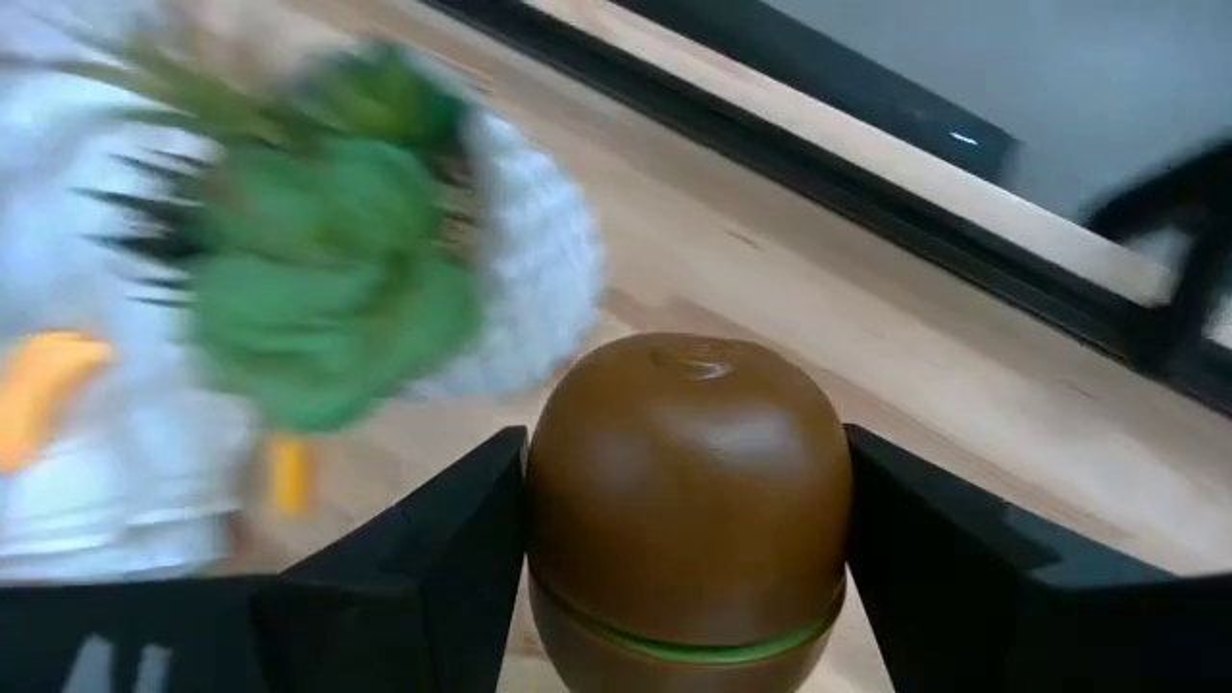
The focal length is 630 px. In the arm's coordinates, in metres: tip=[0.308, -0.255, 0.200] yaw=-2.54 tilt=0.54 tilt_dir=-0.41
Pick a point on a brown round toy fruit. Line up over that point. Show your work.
Brown round toy fruit: pixel (690, 464)
Spot straight below the gripper: (688, 453)
Gap right in the picture ≈ 0.006 m
Gap up in the picture ≈ 0.001 m
Picture right, in the arm's axes = (cos(yaw), sin(yaw)) = (cos(-2.54), sin(-2.54)) = (-0.824, -0.566)
Picture up, in the arm's axes = (-sin(yaw), cos(yaw)) = (0.566, -0.824)
Move = gap right × picture right + gap up × picture up = 0.006 × (-0.824, -0.566) + 0.001 × (0.566, -0.824) = (-0.004, -0.004) m
Target = tip + move = (0.308, -0.255) + (-0.004, -0.004) = (0.304, -0.259) m
Distance to move = √((-0.004)² + (-0.004)²) = 0.006 m
Lined up before moving (within 0.02 m)? 0.006 < 0.02, so yes
